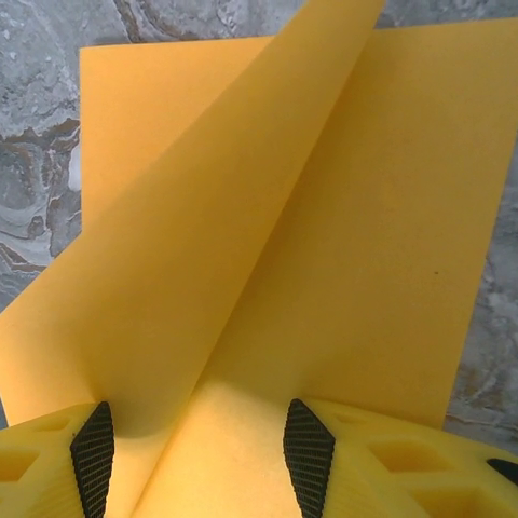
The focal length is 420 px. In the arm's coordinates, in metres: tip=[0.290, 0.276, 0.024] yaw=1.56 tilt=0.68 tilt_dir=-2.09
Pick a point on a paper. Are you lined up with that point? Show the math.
Paper: at (369, 239)
Going straight down, the gripper lands at: (222, 404)
Offset right in the image: about 0.032 m
Offset up in the image: about 0.040 m
Image right, in the arm's axes = (cos(yaw), sin(yaw)) = (cos(1.56), sin(1.56)) = (0.011, 1.000)
Image up, in the arm's axes = (-sin(yaw), cos(yaw)) = (-1.000, 0.011)
Move = offset right * image right + offset up * image up = 0.032 * (0.011, 1.000) + 0.040 * (-1.000, 0.011) = (-0.040, 0.032) m
Target = tip + move = (0.290, 0.276) + (-0.040, 0.032) = (0.250, 0.308) m
Length of the move = sqrt((-0.040)^2 + 0.032^2) = 0.051 m
Lined up (within 0.02 m)? 0.051 >= 0.02, so no
